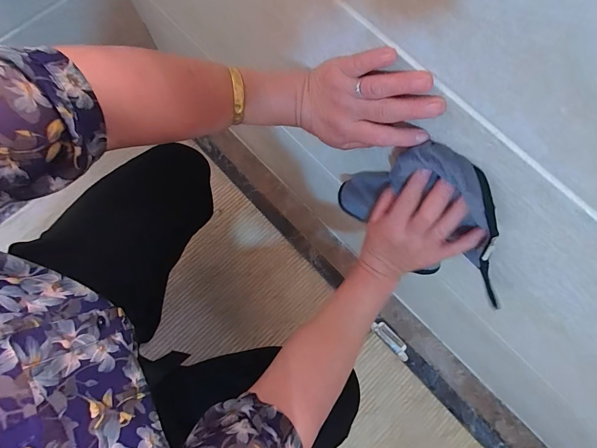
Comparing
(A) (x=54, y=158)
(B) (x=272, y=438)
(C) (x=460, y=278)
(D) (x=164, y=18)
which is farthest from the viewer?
(D) (x=164, y=18)

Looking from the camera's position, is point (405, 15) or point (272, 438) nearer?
point (405, 15)

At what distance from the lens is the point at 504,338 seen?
49.3cm

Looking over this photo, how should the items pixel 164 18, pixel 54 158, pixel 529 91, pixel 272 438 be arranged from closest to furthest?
1. pixel 529 91
2. pixel 54 158
3. pixel 272 438
4. pixel 164 18

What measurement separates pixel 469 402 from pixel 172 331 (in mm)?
682

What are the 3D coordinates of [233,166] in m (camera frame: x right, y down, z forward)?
(-0.172, -0.152, 0.857)

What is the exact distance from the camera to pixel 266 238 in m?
0.79

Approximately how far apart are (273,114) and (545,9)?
251 mm

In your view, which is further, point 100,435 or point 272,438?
point 272,438

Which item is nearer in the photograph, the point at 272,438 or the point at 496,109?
the point at 496,109

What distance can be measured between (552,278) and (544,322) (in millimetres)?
92

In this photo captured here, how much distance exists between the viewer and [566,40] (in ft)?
0.58

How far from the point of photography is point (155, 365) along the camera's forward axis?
0.48 metres

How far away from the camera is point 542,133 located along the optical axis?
224 mm

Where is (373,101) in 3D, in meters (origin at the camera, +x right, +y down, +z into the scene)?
(0.069, -0.113, 0.298)

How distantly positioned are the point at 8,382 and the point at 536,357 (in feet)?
1.90

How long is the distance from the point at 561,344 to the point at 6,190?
577 millimetres

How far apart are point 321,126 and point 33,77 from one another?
24.3cm

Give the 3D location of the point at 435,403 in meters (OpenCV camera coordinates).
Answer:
(0.297, 0.388, 0.704)

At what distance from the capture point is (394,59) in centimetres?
27.1

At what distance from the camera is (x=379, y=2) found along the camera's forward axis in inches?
9.84

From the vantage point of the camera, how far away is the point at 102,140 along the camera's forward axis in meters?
0.30

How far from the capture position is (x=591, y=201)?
0.23 m
